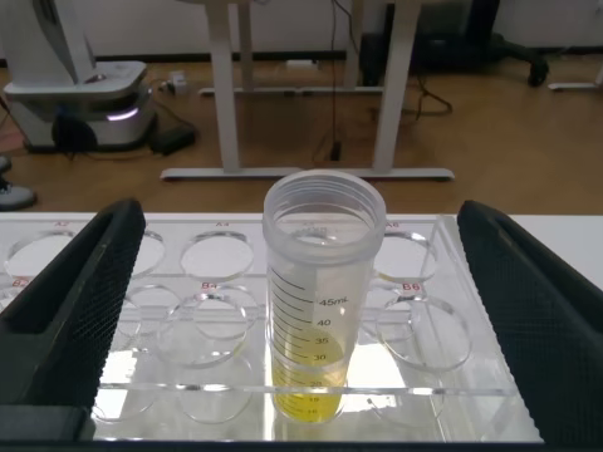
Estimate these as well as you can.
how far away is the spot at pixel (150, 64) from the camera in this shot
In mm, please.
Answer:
Approximately 2891mm.
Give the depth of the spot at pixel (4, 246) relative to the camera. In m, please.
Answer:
Approximately 0.165m.
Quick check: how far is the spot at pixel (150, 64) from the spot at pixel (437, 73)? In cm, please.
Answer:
Approximately 198.9cm.
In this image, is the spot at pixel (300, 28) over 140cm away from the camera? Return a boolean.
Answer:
True
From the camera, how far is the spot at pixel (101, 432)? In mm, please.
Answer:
Approximately 170mm.
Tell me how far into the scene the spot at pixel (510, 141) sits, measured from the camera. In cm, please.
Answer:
Approximately 196.4cm.
